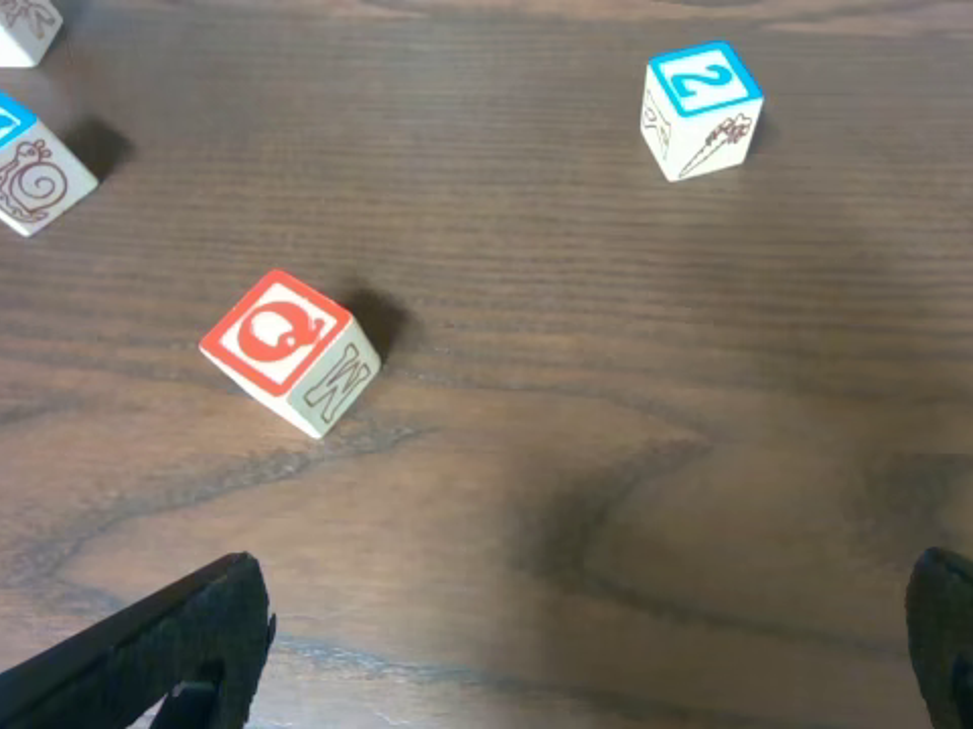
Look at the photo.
From the tips of the fingers, how far is it to the block at x=288, y=345 (metres)? Return JSON.

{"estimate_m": 0.114}

Left or right: where is the cube at x=5, y=158 relative to the jaws? Return JSON.

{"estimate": "left"}

Give me the depth of the cube at x=5, y=158. Measure in metres. Return JSON.

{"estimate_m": 0.204}

wrist view, how much up or down to line the jaws with the cube at x=5, y=158 (metres)? Return JSON. Positive means down.

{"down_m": -0.044}

